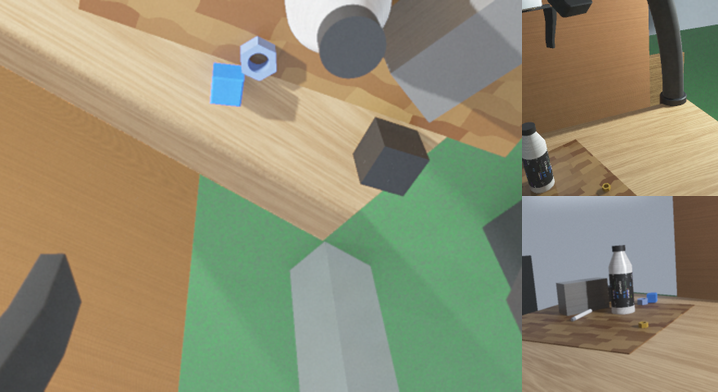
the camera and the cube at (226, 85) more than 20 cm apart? yes
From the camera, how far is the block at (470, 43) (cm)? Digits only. 31.7
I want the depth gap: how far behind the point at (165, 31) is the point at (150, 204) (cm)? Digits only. 47.7
